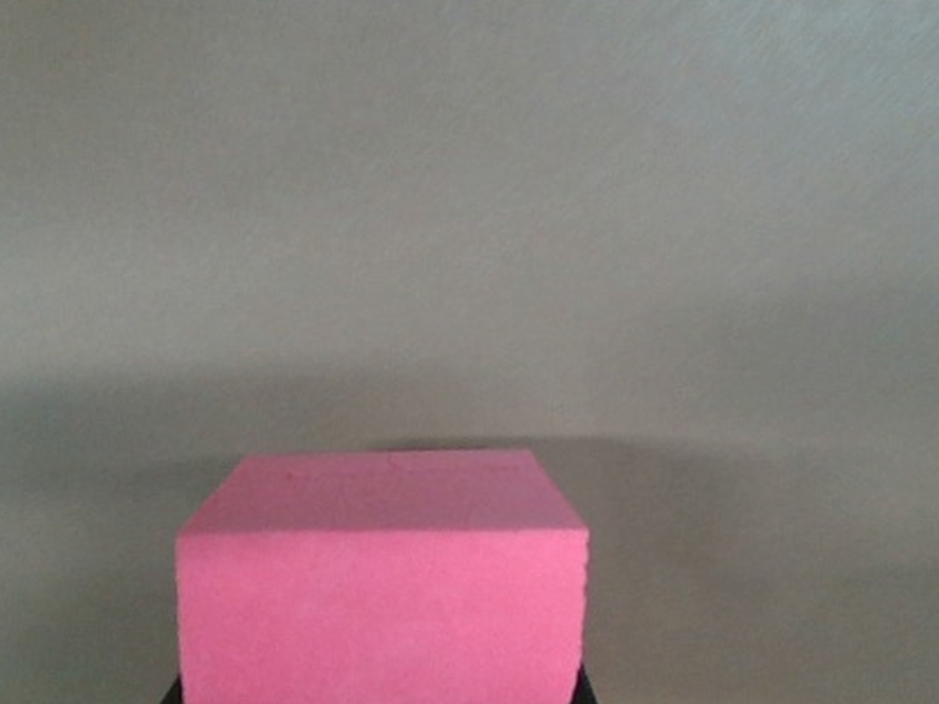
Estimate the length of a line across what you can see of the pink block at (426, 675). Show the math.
Actual size ≈ 5.5 cm
Opposite edges: (182, 675), (574, 675)
Apparent size = 574 - 182 = 392 px
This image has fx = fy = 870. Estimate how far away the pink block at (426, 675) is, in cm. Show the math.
Depth = focal length × actual size / apparent size = 870 × 5.5 / 392 = 12.2 cm
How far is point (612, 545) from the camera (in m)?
0.219
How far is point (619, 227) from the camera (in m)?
0.205
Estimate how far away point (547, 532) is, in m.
0.118
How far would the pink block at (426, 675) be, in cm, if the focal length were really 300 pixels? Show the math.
Depth = focal length × actual size / apparent size = 300 × 5.5 / 392 = 4.2 cm
